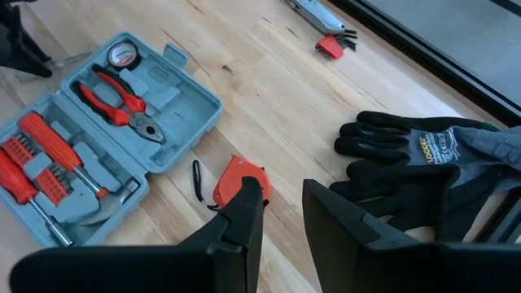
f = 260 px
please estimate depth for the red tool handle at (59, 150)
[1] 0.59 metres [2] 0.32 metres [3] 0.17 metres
[2] 0.32 metres
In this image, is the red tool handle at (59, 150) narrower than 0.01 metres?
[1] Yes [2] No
[2] No
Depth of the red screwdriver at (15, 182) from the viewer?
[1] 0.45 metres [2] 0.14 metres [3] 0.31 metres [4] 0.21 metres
[3] 0.31 metres
